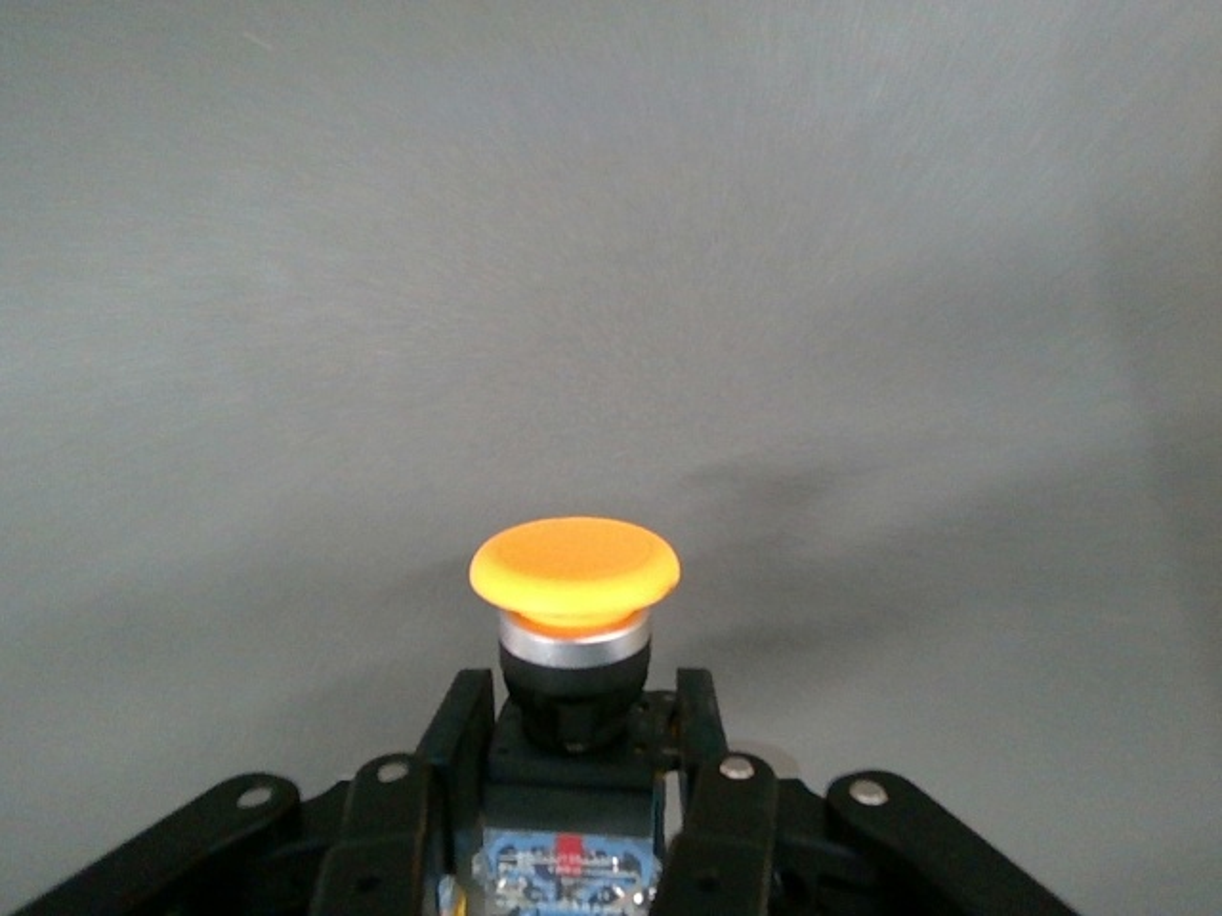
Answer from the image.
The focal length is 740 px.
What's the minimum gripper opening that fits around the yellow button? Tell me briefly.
My estimate is 37 millimetres.

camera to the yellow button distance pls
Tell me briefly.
It's roughly 129 millimetres from the lens.

